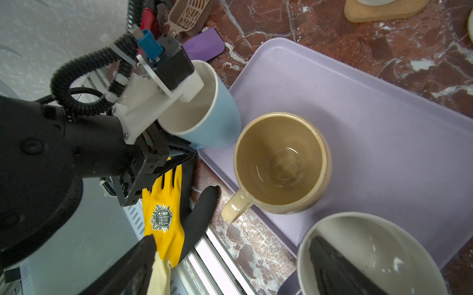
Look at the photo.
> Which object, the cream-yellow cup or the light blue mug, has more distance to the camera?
The cream-yellow cup, it's more distant.
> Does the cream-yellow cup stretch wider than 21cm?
No
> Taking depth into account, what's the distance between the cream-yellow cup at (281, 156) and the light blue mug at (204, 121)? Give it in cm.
Just about 12.0cm.
